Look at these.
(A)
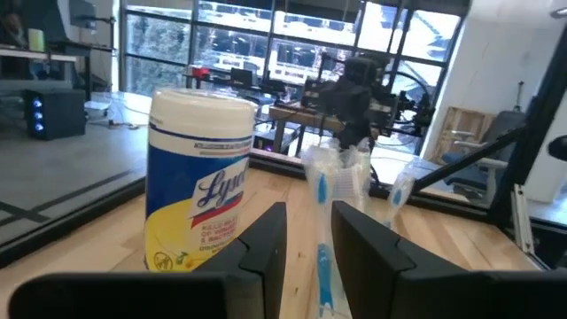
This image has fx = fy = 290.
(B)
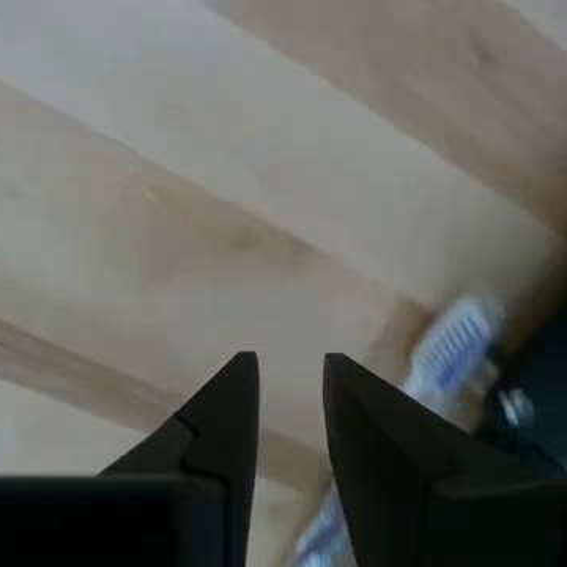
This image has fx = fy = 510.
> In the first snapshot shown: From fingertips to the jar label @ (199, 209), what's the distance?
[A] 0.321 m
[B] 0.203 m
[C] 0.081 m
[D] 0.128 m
B
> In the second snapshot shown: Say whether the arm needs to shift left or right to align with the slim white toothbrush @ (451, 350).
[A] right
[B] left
A
